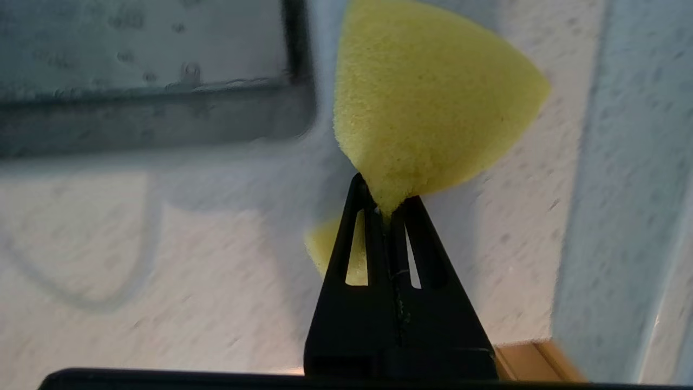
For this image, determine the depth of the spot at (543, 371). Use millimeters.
169 millimeters
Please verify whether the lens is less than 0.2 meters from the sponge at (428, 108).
yes
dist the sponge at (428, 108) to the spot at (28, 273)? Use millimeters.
175 millimeters
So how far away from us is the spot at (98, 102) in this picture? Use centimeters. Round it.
14 centimeters
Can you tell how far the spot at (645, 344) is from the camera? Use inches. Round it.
5 inches
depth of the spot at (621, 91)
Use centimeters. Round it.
13 centimeters
